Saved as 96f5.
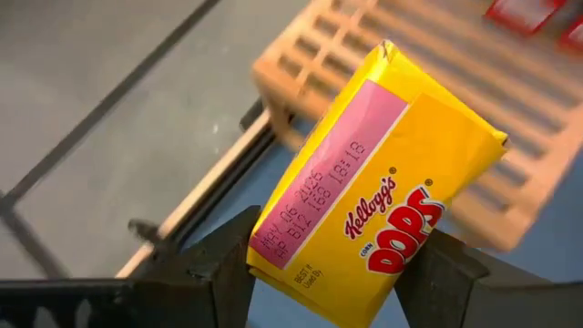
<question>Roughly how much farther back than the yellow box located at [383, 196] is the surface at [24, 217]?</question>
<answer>The gap is 51.5 inches.</answer>
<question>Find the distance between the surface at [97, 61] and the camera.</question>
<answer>That's 62.9 inches.</answer>
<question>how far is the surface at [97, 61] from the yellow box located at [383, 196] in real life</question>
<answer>About 77.4 inches apart.</answer>
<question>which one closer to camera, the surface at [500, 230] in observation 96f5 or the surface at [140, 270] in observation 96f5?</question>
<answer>The surface at [500, 230] in observation 96f5, I think.</answer>
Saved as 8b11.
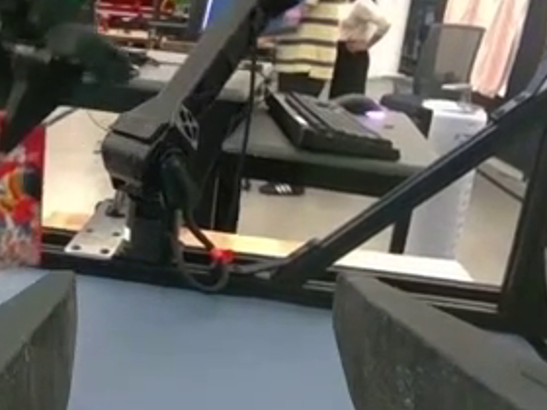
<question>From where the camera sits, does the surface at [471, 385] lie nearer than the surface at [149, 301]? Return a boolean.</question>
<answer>True</answer>
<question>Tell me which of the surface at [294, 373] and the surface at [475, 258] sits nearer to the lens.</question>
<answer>The surface at [294, 373], I think.</answer>
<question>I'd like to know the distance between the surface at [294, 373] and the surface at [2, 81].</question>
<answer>approx 12.9 inches</answer>
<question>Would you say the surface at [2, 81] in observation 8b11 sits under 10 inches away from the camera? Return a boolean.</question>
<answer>False</answer>
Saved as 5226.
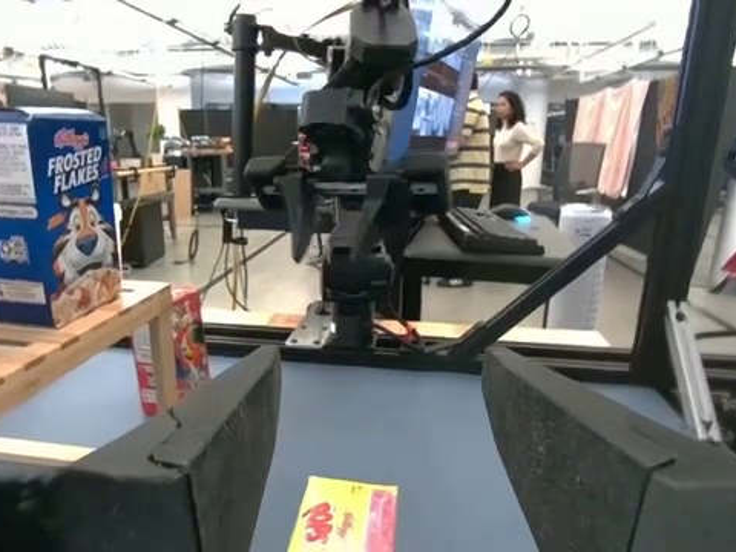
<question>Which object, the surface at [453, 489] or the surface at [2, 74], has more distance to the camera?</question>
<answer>That would be the surface at [2, 74].</answer>
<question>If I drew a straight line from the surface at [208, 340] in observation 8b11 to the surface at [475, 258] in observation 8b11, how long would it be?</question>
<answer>113.5 inches</answer>
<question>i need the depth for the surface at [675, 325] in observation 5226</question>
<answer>Its depth is about 22.1 inches.</answer>
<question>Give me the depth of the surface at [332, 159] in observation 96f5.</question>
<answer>It's 3.1 inches away.</answer>
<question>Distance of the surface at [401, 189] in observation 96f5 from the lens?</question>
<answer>The surface at [401, 189] in observation 96f5 sits about 3.0 inches away.</answer>
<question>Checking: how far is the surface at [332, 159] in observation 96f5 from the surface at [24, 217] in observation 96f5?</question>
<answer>That's roughly 73.0 inches.</answer>
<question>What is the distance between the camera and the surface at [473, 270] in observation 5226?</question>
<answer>I'd say 40.4 inches.</answer>
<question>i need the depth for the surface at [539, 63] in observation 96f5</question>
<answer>It's roughly 9.2 inches from the lens.</answer>
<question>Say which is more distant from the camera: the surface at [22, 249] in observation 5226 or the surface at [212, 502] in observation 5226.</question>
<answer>The surface at [22, 249] in observation 5226 is further.</answer>
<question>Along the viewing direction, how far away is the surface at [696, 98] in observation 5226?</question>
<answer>The depth is 20.6 inches.</answer>
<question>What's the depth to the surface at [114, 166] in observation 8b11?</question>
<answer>It's 23.4 inches away.</answer>
